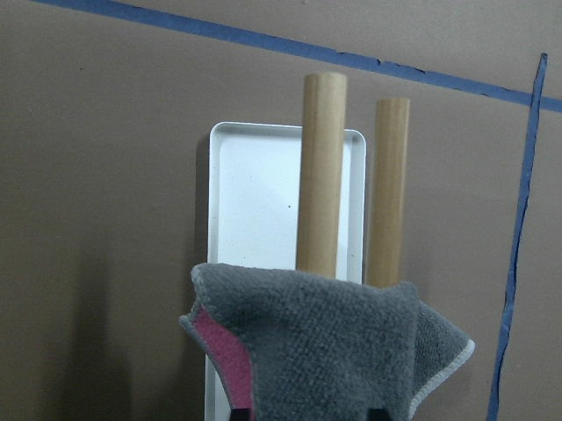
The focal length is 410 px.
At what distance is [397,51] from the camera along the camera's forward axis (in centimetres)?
29.3

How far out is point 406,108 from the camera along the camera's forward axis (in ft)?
0.585

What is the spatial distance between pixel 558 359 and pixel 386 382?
0.279m

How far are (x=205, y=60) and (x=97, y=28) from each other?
67 millimetres

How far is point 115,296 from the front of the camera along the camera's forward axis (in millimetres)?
259

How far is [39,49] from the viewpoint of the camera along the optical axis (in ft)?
0.801

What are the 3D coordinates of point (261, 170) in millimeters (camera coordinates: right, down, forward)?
(-14, -28, 275)

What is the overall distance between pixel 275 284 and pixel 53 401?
0.201m

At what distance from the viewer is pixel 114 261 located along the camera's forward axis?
0.258m

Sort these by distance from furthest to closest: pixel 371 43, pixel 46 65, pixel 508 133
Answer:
1. pixel 508 133
2. pixel 371 43
3. pixel 46 65

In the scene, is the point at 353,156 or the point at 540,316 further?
the point at 540,316

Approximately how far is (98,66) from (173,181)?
8.3 centimetres

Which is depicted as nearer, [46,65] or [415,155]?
[46,65]

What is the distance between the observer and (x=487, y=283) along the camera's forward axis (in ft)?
1.040

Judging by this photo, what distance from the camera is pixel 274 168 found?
277mm

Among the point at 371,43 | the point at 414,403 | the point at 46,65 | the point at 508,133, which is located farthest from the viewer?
the point at 508,133

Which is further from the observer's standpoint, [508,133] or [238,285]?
[508,133]

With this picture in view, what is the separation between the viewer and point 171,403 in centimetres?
26.9

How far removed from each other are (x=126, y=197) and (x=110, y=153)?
1.14 inches

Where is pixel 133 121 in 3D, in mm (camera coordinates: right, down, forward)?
(-93, -58, 257)

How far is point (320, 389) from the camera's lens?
13.7 cm

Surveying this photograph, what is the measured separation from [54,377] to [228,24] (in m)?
0.251

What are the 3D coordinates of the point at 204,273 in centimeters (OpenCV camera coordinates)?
(-3.0, 2.3, 15.7)
